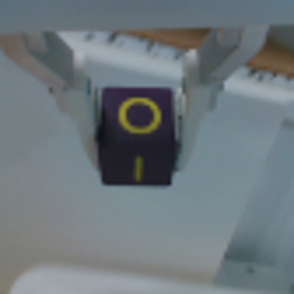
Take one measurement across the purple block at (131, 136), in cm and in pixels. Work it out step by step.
Real size ~ 3.2 cm
Edges: (99, 136), (173, 136)
Size in pixels = 173 - 99 = 74 px
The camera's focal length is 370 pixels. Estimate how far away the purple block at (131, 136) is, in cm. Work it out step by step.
Distance = focal length * real size / size in pixels = 370 * 3.2 / 74 = 16.0 cm
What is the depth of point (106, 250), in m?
0.32
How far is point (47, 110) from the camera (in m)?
0.26
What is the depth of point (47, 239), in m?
0.31
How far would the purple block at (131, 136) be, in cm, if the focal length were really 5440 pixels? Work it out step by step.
Distance = focal length * real size / size in pixels = 5440 * 3.2 / 74 = 235.2 cm
